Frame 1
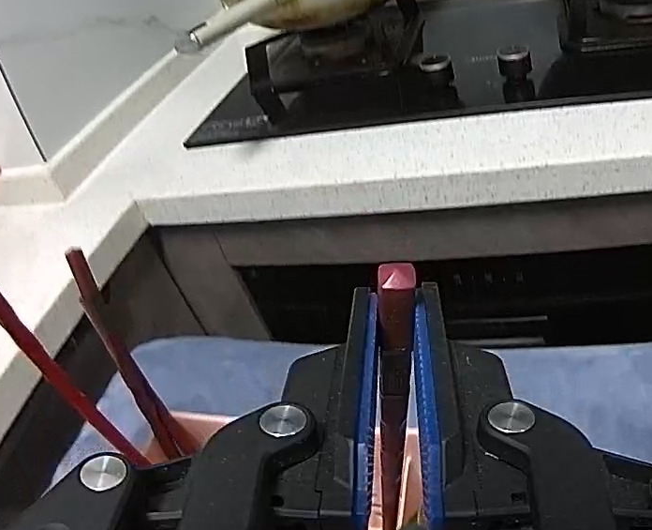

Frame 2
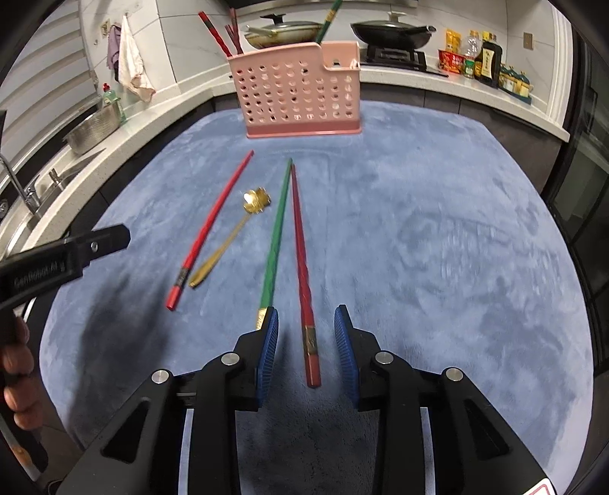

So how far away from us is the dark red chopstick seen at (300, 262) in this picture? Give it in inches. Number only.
7.3

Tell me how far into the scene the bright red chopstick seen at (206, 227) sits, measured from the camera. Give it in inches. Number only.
8.7

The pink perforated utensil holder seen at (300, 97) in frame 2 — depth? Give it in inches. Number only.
11.0

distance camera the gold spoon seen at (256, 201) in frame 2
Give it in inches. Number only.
8.9

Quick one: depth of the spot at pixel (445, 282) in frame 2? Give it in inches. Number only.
6.3

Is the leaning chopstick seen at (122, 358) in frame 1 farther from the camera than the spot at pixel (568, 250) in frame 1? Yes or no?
No.

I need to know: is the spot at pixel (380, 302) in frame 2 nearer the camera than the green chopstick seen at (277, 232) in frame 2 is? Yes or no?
Yes.

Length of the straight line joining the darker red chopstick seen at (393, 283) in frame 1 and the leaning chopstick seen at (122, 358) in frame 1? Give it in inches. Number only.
7.4

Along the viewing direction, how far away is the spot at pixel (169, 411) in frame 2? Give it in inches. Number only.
2.1

